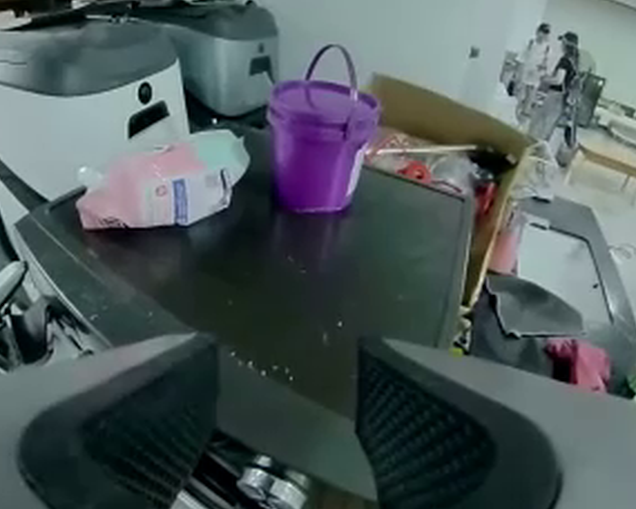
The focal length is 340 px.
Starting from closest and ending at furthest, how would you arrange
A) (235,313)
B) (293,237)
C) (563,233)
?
(235,313) < (293,237) < (563,233)

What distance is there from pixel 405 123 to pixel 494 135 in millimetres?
287

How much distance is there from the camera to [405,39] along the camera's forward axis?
119.5 centimetres

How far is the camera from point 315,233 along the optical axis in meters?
0.490

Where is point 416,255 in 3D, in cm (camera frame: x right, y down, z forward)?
(14.0, 0.4, 48.2)

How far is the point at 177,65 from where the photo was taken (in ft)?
2.479

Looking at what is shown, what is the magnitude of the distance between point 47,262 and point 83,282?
7.0 centimetres

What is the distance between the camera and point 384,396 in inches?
3.77

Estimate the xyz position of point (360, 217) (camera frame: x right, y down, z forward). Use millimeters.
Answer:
(67, -57, 529)

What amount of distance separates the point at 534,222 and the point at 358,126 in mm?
773

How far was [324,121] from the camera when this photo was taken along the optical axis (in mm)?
412

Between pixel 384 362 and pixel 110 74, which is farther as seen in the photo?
pixel 110 74

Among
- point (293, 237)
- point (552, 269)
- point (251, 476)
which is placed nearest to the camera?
point (251, 476)

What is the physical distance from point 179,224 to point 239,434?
0.289 metres

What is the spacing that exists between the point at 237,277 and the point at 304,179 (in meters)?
0.176

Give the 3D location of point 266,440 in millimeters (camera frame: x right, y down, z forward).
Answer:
(-41, 159, 279)

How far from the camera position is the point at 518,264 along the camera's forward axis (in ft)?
3.140

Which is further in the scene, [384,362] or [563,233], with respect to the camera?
[563,233]

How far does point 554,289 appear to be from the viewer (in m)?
0.900

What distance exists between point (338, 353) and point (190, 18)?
117.5 centimetres

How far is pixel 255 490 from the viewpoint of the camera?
28.9 centimetres

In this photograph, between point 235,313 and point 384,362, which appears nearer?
point 384,362

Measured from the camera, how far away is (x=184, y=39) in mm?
975
